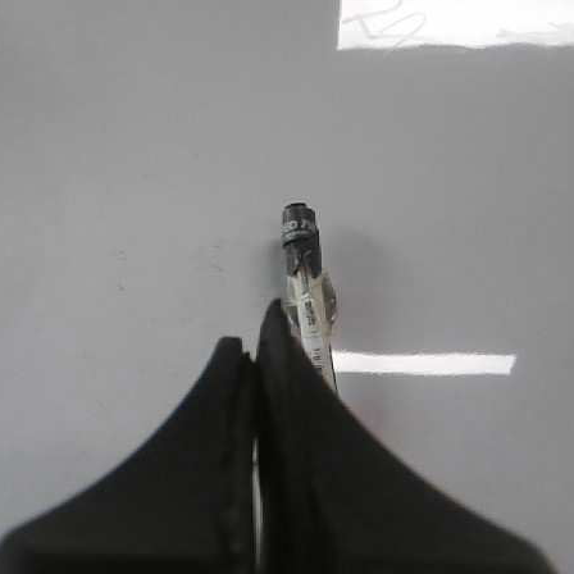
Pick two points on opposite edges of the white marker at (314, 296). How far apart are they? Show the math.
Actual size ≈ 2.8 cm
Opposite edges: (285, 297), (334, 296)
Apparent size = √((334 − 285)² + (297 − 296)²) = 49 px
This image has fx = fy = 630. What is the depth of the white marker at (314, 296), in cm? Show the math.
Distance = focal length × actual size ÷ apparent size = 630 × 2.8 ÷ 49 = 36.0 cm
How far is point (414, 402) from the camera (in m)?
0.356
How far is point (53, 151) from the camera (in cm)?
39.2
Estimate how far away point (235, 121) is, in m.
0.399
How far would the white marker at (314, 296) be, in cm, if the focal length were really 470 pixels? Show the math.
Distance = focal length × actual size ÷ apparent size = 470 × 2.8 ÷ 49 = 26.9 cm
